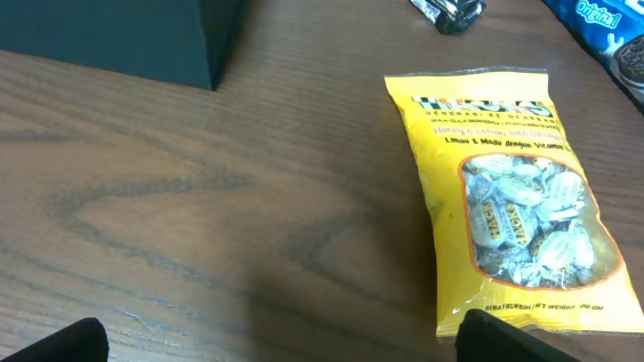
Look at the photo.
gripper moves left: farther from the yellow snack bag seen at 531,264? Return a boolean.
true
Gripper fixed: must the Oreo packet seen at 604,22 move left to align with it? Return a boolean.
true
To get to the Oreo packet, does the yellow snack bag seen at 531,264 need to travel up or down in the frame?
up
